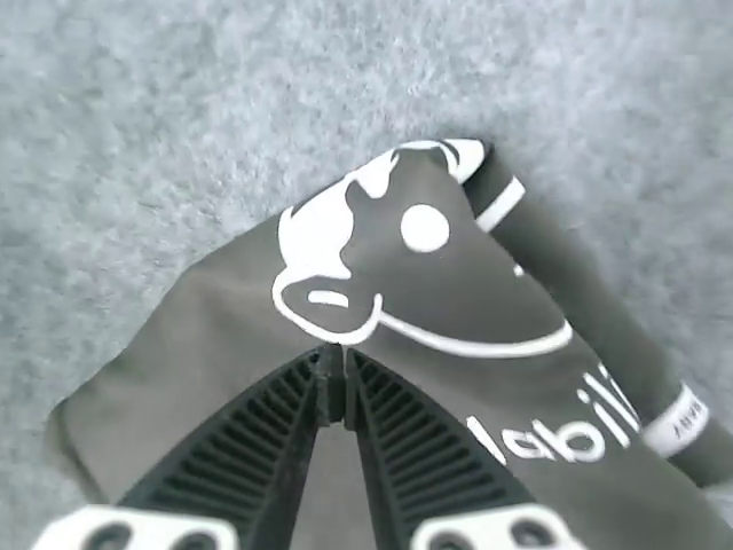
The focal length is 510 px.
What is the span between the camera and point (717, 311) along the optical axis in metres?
0.173

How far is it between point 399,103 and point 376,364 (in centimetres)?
7.8

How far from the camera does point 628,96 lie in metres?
0.152

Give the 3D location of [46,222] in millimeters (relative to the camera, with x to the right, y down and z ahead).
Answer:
(-100, -16, 157)

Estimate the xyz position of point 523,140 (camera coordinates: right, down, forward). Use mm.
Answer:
(44, -40, 155)

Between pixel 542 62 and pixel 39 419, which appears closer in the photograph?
pixel 542 62

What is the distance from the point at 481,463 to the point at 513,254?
0.277 feet

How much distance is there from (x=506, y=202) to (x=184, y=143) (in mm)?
97

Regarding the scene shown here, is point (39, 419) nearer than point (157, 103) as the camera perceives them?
No

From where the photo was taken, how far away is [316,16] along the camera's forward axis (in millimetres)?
144

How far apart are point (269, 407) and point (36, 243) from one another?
0.344 ft

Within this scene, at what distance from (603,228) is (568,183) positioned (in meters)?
0.019

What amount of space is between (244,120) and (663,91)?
0.123m

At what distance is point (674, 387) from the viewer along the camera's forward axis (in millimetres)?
160

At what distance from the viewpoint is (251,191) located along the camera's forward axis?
156 mm

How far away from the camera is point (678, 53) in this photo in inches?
5.85

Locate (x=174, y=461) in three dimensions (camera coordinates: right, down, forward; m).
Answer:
(-0.035, 0.032, 0.088)

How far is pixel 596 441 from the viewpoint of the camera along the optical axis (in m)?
0.141

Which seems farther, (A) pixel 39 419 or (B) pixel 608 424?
(A) pixel 39 419

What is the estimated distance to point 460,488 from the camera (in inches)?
3.35

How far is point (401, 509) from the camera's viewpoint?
0.268 ft
